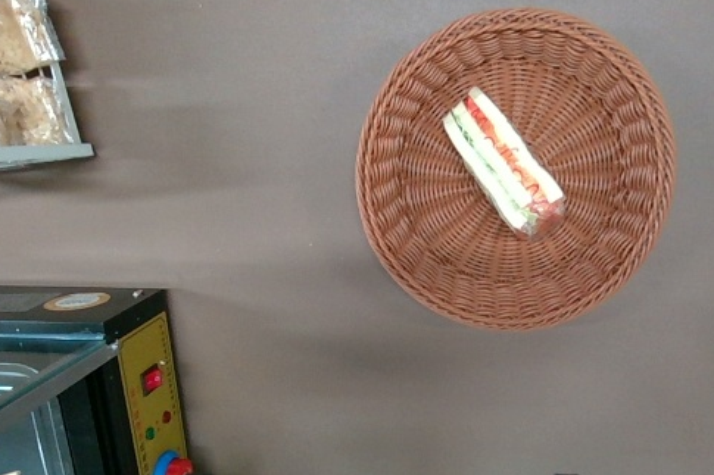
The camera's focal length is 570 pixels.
Prompt: which is longer irl, the sandwich or the basket at 412,234
Response: The basket.

Prompt: vertically in the picture, does the sandwich go down or up to reach the basket at 412,234?
Response: Down.

Prompt: Right or left? Which way must the sandwich be moved for it to appear horizontally centred in the photo?
Response: Left.

